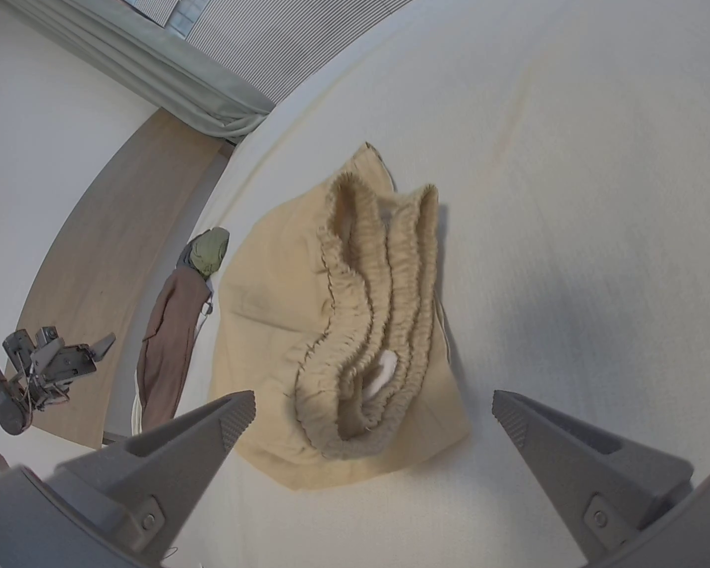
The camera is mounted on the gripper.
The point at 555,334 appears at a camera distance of 9.0 cm.
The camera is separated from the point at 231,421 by 7.9 cm.
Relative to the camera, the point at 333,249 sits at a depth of 14.5 cm.
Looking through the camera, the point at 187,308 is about 43.6 cm away.
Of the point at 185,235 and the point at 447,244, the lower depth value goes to the point at 447,244.
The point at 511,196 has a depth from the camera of 12.5 cm.
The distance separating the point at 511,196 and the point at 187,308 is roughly 51.9 cm.
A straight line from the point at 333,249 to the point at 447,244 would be 6.8 cm long.
